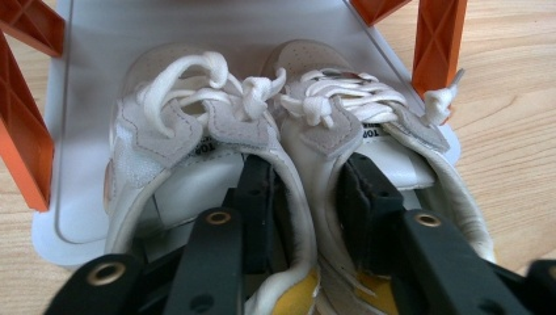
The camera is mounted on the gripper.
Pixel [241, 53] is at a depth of 208 millimeters.
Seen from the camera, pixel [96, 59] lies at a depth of 190 millimeters.
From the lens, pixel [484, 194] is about 179 millimeters away.
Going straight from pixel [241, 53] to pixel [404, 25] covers 164 millimeters.
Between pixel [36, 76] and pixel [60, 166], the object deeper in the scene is pixel [36, 76].
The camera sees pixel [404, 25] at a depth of 267 millimeters.
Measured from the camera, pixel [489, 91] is 232 millimeters away.
